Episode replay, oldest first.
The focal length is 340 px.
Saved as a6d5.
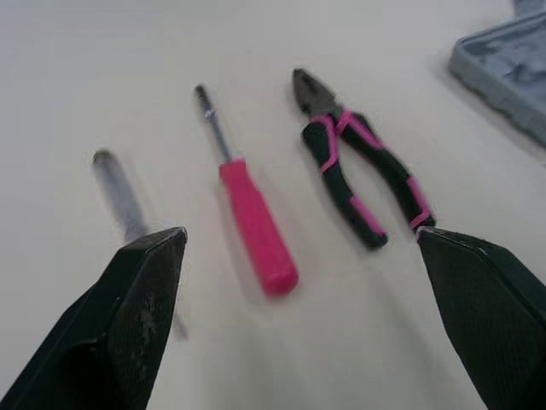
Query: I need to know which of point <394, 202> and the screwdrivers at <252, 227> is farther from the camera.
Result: point <394, 202>
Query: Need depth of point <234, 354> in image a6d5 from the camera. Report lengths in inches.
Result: 6.3
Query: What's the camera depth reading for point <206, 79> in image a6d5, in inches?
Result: 10.5
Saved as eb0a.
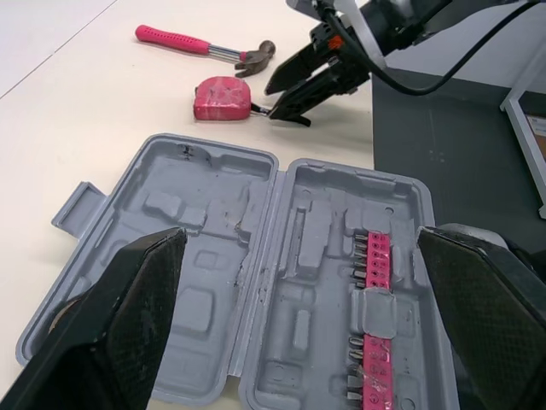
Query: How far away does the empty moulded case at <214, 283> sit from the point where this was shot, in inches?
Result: 9.1
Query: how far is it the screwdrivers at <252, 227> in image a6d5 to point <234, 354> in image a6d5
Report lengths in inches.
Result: 2.4
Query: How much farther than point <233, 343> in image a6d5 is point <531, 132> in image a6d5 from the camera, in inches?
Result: 2.9
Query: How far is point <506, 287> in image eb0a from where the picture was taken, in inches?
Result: 2.5
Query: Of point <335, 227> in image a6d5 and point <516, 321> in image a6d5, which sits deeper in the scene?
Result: point <335, 227> in image a6d5
